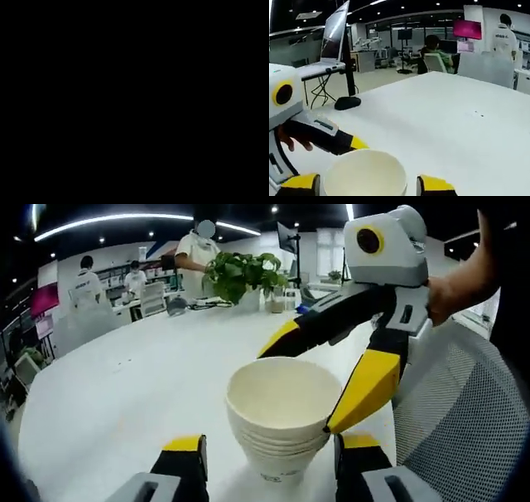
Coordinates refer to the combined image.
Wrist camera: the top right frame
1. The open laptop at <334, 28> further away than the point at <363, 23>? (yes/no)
no
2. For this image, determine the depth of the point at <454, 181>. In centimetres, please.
Close to 22.8 centimetres.
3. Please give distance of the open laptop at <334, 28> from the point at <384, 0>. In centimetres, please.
Estimated: 456.9 centimetres.
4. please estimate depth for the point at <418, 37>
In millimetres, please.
Depth: 5259 millimetres.
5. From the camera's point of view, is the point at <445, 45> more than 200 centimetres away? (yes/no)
yes
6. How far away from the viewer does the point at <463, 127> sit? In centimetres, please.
It's about 40.3 centimetres away.
